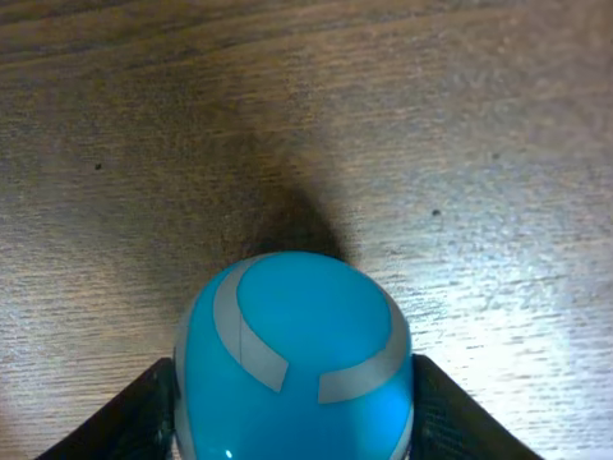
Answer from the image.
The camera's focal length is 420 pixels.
The depth of pixel (603, 196) is 117 millimeters.
A string stretched from pixel (322, 91) to pixel (609, 133) would measure 75 millimeters.
The distance from the camera to pixel (267, 272) is 88 millimeters.
Straight-line distance, pixel (267, 272) to the blue ball @ (295, 345): 17 millimeters.
